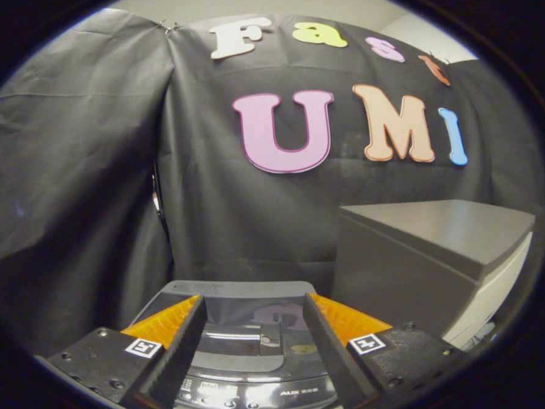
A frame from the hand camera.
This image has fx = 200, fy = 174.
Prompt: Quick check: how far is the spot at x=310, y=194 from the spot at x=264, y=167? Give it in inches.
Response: 6.2 inches.

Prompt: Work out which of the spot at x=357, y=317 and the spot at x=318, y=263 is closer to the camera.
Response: The spot at x=357, y=317.

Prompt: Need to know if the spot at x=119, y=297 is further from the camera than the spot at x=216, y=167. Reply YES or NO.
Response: NO.

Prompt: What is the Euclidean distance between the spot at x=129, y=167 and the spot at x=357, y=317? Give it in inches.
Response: 22.6 inches.

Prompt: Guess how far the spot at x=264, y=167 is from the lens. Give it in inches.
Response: 22.4 inches.

